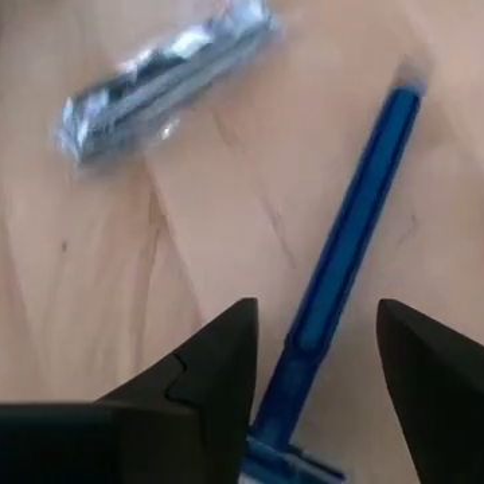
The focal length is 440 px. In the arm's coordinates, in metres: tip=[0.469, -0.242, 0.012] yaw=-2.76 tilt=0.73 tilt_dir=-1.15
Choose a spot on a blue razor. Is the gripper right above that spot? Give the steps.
Blue razor: pixel (347, 256)
Going straight down, the gripper lands at: (320, 322)
Error right in the image ≈ 0.007 m
Error up in the image ≈ 0.017 m
Image right, in the arm's axes = (cos(yaw), sin(yaw)) = (cos(-2.76), sin(-2.76)) = (-0.928, -0.372)
Image up, in the arm's axes = (-sin(yaw), cos(yaw)) = (0.372, -0.928)
Move = error right × image right + error up × image up = 0.007 × (-0.928, -0.372) + 0.017 × (0.372, -0.928) = (0.000, -0.018) m
Target = tip + move = (0.469, -0.242) + (0.000, -0.018) = (0.469, -0.260) m
Distance to move = √(0.000² + (-0.018)²) = 0.018 m
Lined up (within 0.02 m)? 0.018 < 0.02, so yes
